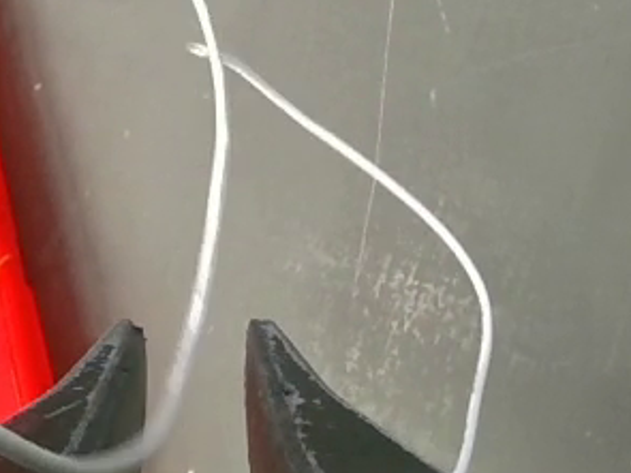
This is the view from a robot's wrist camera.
Depth check: is the surface at (508, 382) in front of the surface at (185, 212) from the camera's point of view? (yes/no)

Yes.

Would you say the surface at (420, 176) or the surface at (264, 429) is farther from the camera?

The surface at (420, 176).

Does the surface at (60, 332) sit beyond the 15 cm mark from the camera? (yes/no)

Yes.

Do you think the surface at (170, 215) or the surface at (574, 257) is closer to the camera?

The surface at (574, 257).

